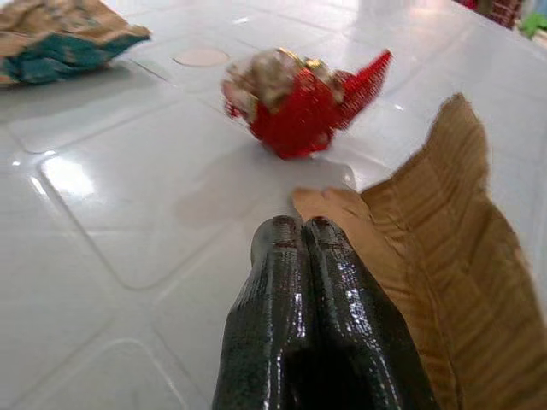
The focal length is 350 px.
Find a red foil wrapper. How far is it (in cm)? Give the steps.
Location: (301, 128)
Edges: (266, 144), (389, 53)
Apparent size = √((389 - 266)² + (144 - 53)²) = 153 px
Actual size ≈ 8.0 cm
Distance from the camera = focal length · actual size / apparent size = 350 · 8.0 / 153 = 18.3 cm
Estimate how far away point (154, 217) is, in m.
0.151
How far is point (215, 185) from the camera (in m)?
0.169
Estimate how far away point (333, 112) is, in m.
0.171
